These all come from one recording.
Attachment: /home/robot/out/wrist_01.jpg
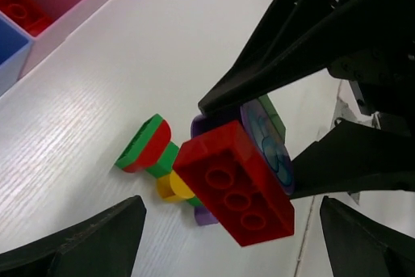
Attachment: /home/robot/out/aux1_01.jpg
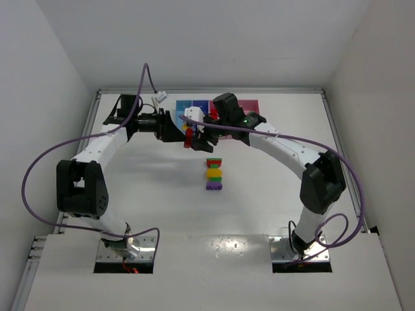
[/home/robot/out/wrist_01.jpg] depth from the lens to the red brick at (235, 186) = 14.4 centimetres
